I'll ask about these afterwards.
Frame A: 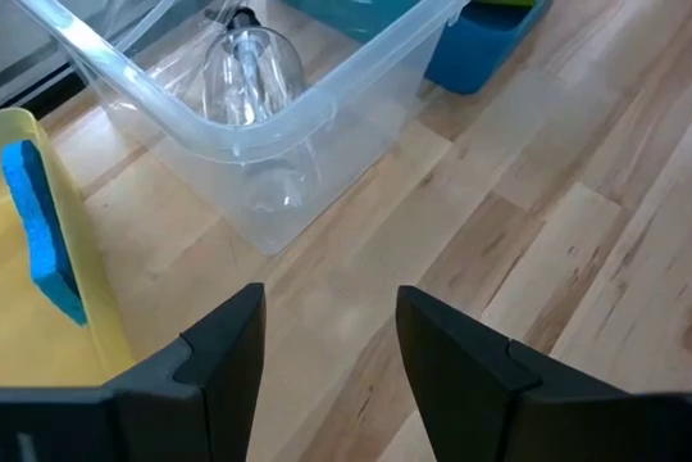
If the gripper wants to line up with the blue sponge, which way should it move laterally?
left
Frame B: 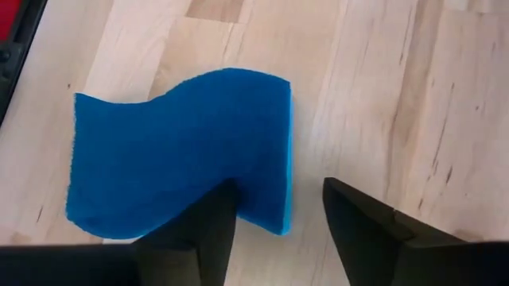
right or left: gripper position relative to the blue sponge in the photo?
right
